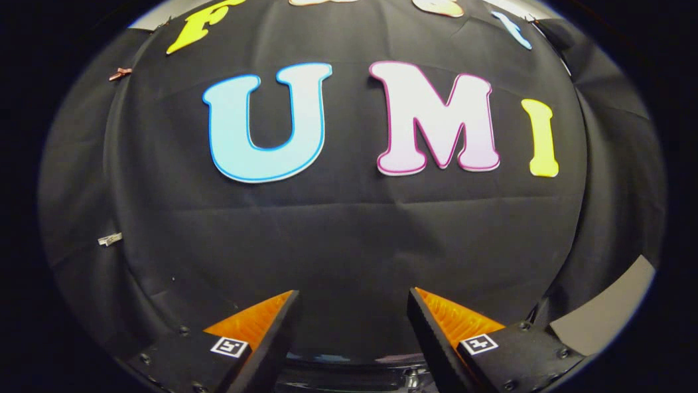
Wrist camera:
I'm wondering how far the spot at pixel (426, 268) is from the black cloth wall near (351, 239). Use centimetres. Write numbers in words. Twenty-two centimetres
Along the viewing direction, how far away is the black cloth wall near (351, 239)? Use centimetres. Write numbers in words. Forty-nine centimetres
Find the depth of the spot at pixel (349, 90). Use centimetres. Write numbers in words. Forty-four centimetres
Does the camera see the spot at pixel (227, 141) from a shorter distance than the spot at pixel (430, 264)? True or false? True
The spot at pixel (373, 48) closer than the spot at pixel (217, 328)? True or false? False
